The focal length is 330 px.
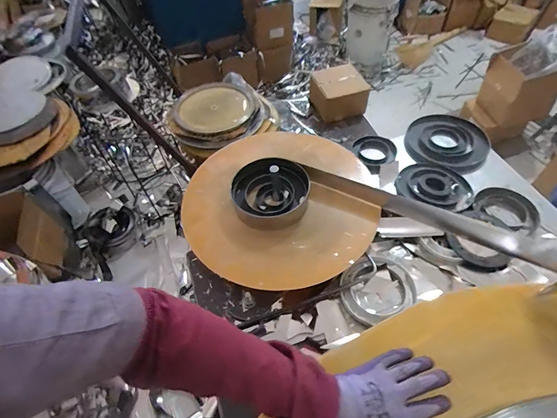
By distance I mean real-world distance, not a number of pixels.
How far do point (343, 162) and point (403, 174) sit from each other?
0.446 ft

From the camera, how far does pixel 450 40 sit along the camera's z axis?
2.366 meters

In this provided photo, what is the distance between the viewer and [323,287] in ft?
1.940

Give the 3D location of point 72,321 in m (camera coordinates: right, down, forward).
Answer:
(-0.164, 0.090, 0.260)

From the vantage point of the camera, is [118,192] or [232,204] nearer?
[232,204]

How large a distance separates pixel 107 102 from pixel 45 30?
1.156 meters

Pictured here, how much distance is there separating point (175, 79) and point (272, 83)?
2.186ft

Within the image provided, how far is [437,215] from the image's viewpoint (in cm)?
63.3

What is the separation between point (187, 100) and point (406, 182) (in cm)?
101.8

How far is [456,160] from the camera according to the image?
0.772 meters

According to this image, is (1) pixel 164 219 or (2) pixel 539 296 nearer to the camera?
(2) pixel 539 296

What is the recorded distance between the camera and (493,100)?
1.642 m

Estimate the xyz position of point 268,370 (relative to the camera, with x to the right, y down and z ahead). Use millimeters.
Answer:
(-11, 172, 346)

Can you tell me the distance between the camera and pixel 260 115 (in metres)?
1.363

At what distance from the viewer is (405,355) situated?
423mm

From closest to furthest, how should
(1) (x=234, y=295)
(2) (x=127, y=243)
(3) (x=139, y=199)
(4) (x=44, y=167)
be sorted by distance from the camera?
1. (1) (x=234, y=295)
2. (4) (x=44, y=167)
3. (2) (x=127, y=243)
4. (3) (x=139, y=199)

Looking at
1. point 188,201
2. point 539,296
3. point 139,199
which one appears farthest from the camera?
point 139,199

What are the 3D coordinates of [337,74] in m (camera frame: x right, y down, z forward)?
(0.297, -0.673, 1.634)

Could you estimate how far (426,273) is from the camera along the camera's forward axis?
612 mm

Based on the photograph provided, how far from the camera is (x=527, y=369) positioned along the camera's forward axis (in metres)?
0.451

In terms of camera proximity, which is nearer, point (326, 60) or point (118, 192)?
point (118, 192)

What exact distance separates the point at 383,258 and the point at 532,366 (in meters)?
0.259

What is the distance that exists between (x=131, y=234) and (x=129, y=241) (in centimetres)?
3.5
